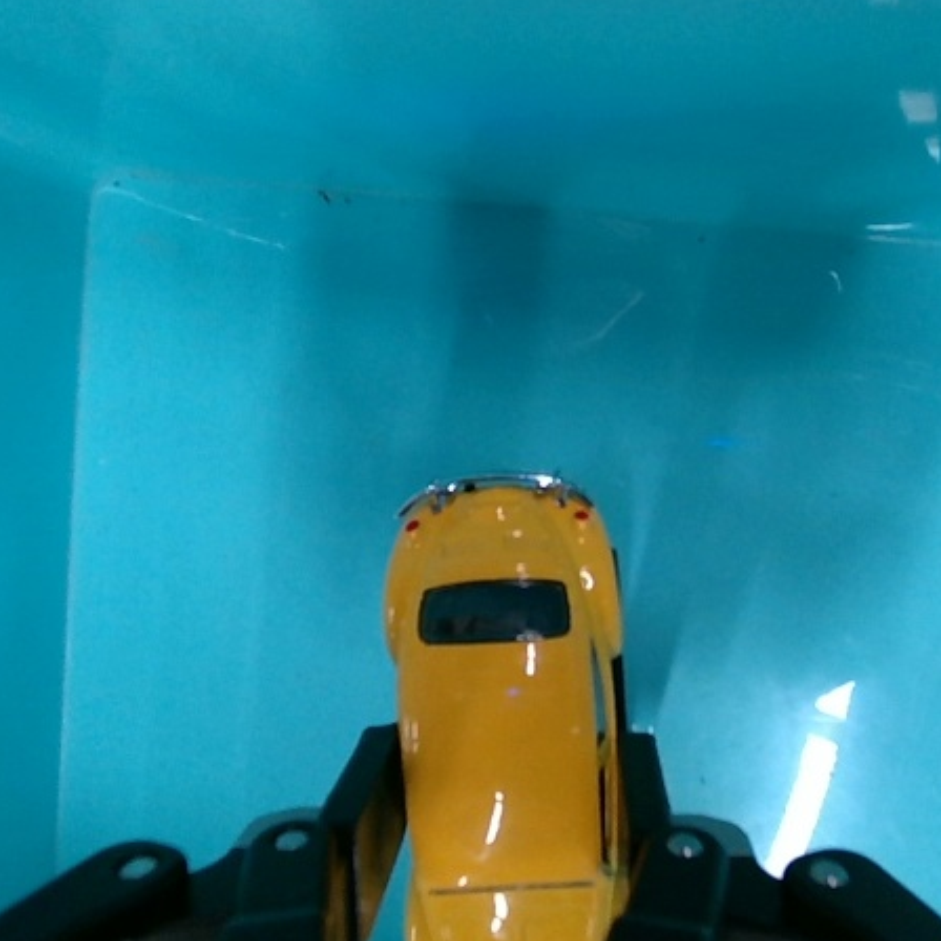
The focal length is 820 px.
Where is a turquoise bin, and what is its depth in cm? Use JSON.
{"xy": [837, 269], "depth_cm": 16.2}
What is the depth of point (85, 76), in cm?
14.0
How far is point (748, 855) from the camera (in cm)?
12.2
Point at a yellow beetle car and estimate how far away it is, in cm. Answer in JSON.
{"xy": [505, 624], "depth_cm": 14.4}
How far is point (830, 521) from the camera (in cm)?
16.8
